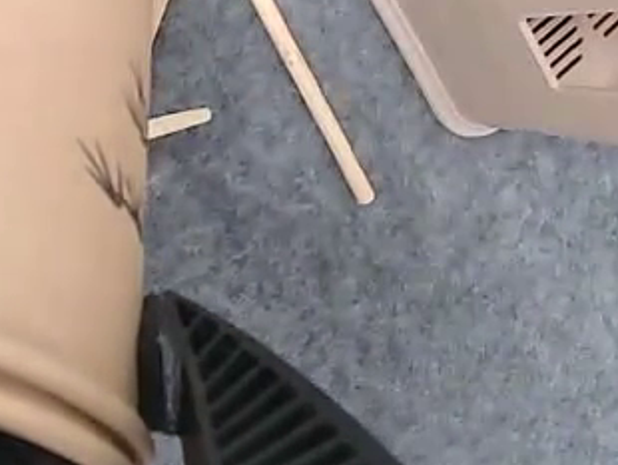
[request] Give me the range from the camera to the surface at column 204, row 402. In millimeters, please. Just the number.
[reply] 107
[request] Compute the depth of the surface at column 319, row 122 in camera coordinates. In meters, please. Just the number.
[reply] 0.266
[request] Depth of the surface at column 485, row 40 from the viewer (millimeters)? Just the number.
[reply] 245
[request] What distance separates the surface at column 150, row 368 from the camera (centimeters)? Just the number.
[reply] 11.6
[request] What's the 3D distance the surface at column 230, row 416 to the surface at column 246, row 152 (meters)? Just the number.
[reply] 0.160
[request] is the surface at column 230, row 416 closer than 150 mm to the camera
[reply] yes
